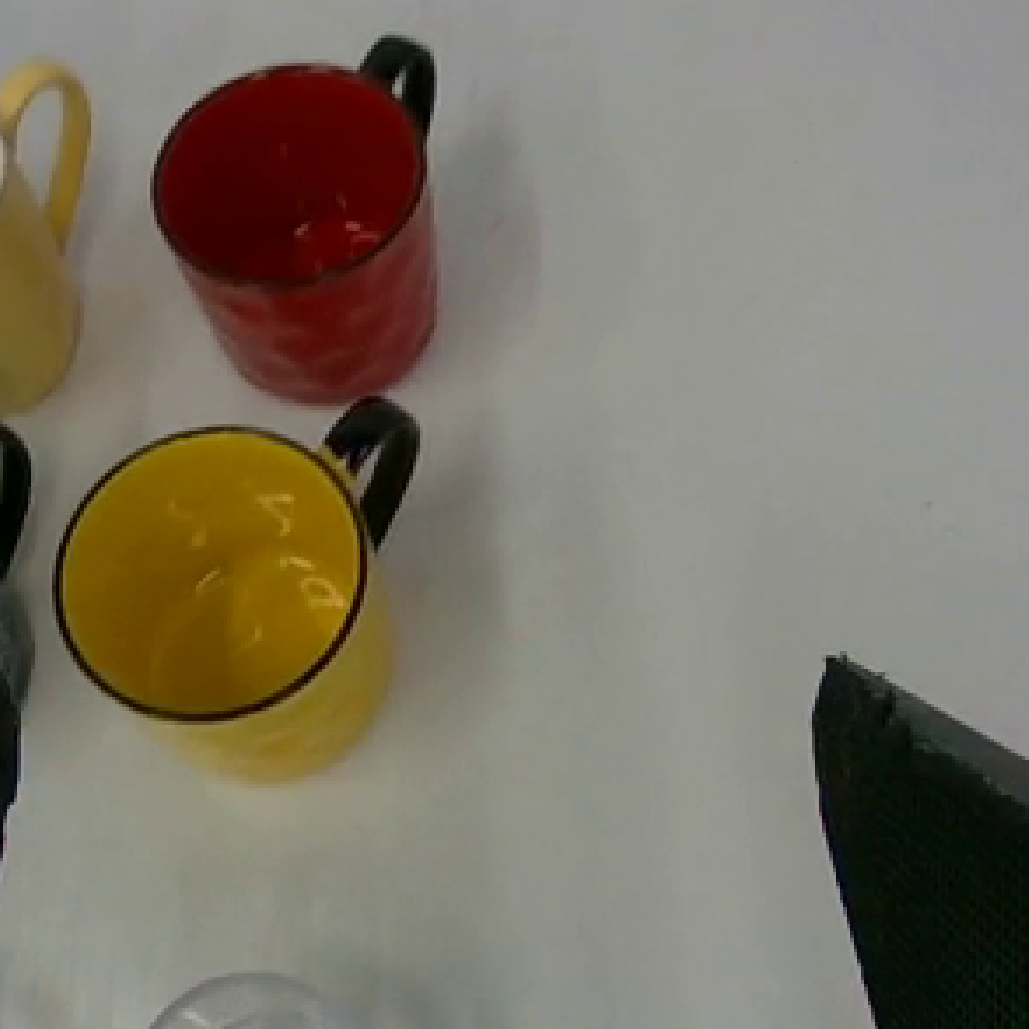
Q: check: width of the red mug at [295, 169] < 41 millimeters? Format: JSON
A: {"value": false}
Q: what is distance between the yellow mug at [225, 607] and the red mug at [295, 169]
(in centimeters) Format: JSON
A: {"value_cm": 15.4}
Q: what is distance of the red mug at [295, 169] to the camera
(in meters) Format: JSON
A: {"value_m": 0.476}
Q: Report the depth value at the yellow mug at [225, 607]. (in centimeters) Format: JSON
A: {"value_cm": 45.2}
